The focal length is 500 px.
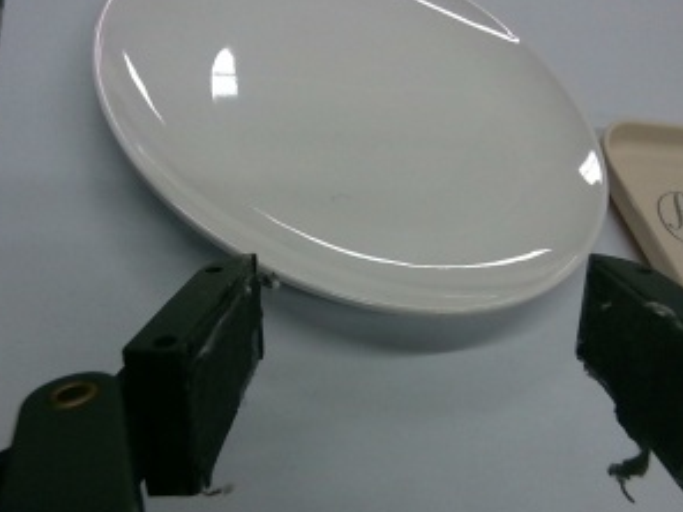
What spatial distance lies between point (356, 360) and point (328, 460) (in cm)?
2.9

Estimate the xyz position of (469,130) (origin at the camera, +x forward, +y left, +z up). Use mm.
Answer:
(221, -58, 57)

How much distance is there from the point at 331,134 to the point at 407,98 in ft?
0.160

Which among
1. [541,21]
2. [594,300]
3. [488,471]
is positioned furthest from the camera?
[541,21]

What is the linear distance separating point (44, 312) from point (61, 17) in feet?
0.401

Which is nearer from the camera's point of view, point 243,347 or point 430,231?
point 243,347

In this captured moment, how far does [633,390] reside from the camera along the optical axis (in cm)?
7.9

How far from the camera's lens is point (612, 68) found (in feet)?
0.991

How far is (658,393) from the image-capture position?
73 millimetres

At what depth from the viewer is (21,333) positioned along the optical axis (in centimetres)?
12.6

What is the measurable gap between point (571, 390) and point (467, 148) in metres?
0.108

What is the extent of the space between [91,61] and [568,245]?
19.1 centimetres

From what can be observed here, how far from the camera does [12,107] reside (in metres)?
0.163

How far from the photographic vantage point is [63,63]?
0.178m

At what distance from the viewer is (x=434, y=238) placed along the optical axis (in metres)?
0.178

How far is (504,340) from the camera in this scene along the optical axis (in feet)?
0.536

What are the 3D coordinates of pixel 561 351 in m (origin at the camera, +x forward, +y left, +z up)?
(0.167, -0.076, -0.033)

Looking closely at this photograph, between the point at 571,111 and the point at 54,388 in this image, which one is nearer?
the point at 54,388

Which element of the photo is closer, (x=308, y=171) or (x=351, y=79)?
(x=308, y=171)

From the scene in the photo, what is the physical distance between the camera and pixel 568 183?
217 mm

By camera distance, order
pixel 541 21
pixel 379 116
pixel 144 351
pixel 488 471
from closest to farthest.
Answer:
1. pixel 144 351
2. pixel 488 471
3. pixel 379 116
4. pixel 541 21

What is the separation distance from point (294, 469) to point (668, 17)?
0.456 meters

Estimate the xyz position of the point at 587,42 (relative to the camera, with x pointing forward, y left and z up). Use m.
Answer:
(0.312, -0.160, 0.139)
